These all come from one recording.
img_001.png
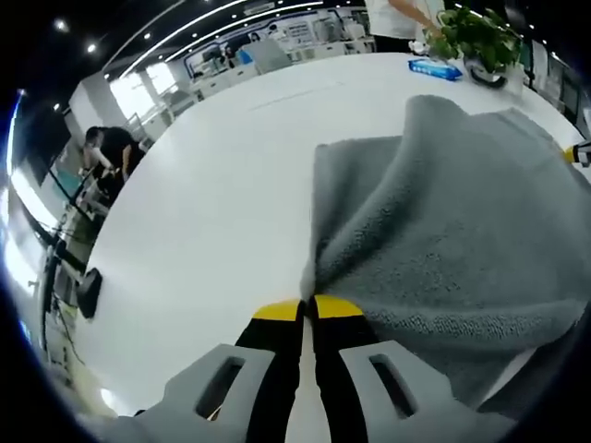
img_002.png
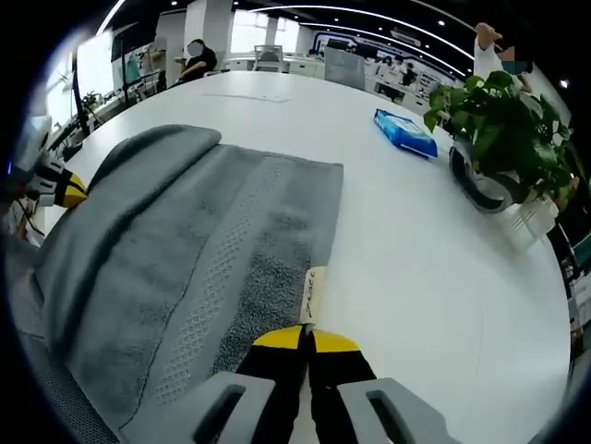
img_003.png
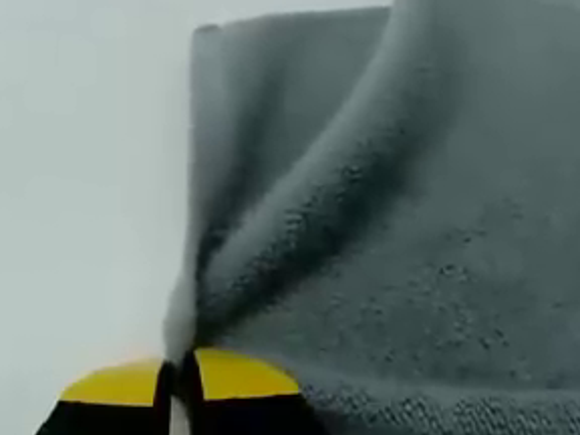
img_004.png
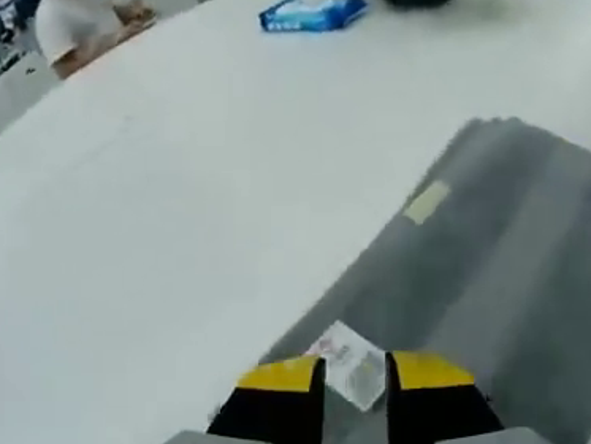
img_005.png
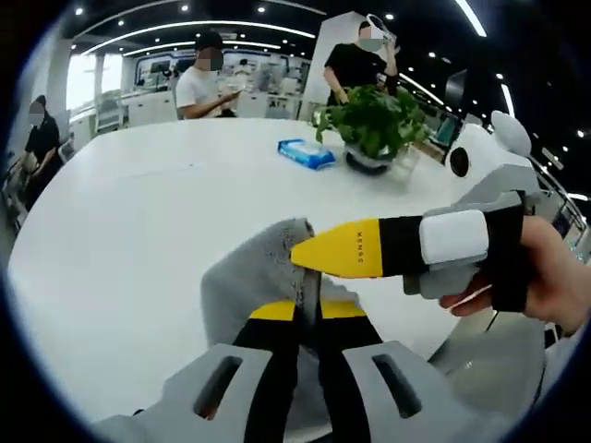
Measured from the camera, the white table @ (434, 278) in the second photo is 156 mm away.
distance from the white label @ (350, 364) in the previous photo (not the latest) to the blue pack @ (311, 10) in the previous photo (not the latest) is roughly 525 mm
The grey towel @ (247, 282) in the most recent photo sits 122 mm from the camera.
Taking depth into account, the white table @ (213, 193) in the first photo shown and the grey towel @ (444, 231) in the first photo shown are 244 mm apart.
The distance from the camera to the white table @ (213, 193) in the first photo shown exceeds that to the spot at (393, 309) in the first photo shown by 123 mm.
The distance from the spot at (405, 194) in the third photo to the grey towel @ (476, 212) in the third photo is 27 mm.
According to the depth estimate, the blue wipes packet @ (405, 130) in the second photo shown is 307 mm from the camera.
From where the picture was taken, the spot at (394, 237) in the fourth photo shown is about 207 mm away.
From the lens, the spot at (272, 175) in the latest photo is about 482 mm away.
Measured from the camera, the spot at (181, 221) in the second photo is 146 mm away.
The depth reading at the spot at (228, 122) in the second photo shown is 290 mm.
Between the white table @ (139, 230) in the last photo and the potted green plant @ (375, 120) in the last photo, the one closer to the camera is the white table.
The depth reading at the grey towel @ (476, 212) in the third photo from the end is 140 mm.
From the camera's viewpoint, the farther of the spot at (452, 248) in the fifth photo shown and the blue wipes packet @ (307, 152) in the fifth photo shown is the blue wipes packet @ (307, 152) in the fifth photo shown.
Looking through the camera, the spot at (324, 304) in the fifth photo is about 99 mm away.
